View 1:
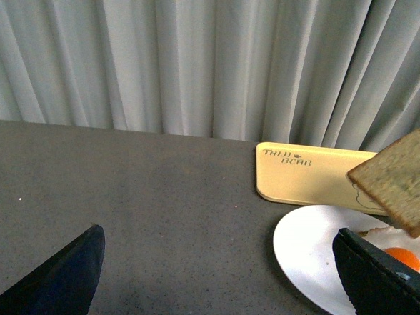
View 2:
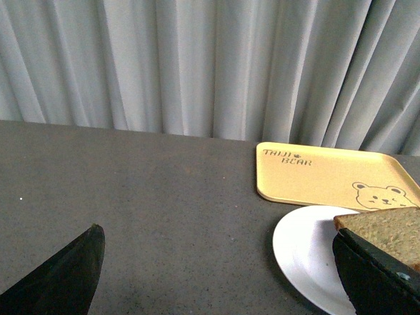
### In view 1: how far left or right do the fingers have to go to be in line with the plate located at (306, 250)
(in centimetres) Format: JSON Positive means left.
{"left_cm": -15.7}

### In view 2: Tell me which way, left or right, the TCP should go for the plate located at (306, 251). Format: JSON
{"answer": "right"}

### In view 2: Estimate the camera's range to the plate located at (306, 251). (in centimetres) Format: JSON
{"answer_cm": 40.4}

